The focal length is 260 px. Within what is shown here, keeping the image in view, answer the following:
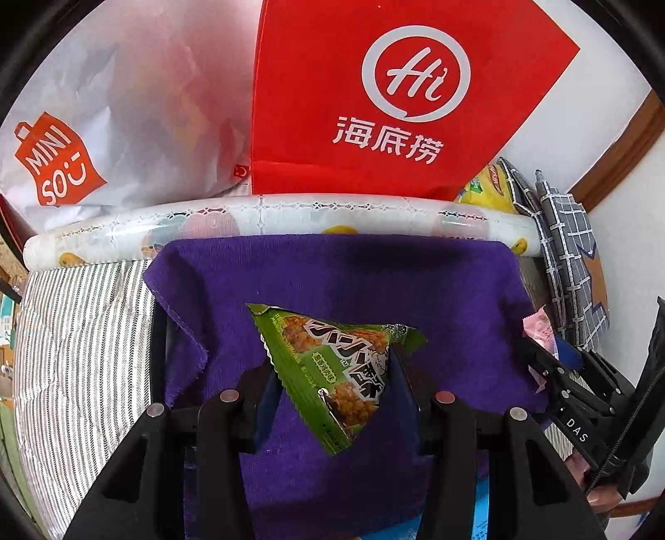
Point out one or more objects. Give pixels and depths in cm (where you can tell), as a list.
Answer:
- white bag (124,104)
- red bag (395,104): 15.5 cm
- purple towel (353,274): 20.8 cm
- striped cloth (83,332)

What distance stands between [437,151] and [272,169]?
148 mm

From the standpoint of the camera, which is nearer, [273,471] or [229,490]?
[229,490]

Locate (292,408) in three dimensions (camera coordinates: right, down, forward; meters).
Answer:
(-0.030, 0.084, 0.155)

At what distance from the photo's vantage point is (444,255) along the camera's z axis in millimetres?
228

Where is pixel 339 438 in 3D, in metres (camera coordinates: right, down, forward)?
(0.001, 0.063, 0.090)

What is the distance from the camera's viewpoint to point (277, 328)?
0.342ft

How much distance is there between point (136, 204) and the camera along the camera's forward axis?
0.492ft

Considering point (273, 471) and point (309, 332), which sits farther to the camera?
point (273, 471)

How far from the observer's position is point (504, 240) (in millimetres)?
251

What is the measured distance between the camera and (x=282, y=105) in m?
0.15

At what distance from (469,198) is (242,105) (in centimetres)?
28.2

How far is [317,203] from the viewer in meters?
0.19

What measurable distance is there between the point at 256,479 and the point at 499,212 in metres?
0.35

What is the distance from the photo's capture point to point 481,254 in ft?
0.79

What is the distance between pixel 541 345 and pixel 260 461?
232 millimetres

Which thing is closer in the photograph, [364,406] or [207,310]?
[364,406]

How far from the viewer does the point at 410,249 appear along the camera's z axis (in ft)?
0.70
